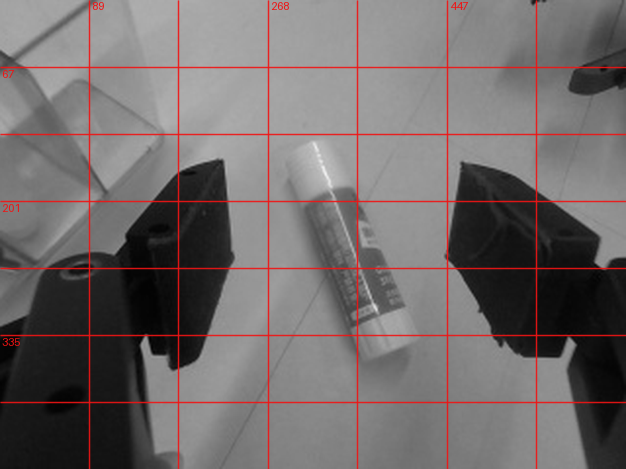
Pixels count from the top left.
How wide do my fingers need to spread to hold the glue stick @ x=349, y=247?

1 in

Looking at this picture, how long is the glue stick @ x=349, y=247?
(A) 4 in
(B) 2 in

A

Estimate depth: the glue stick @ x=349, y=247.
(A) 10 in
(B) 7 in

B

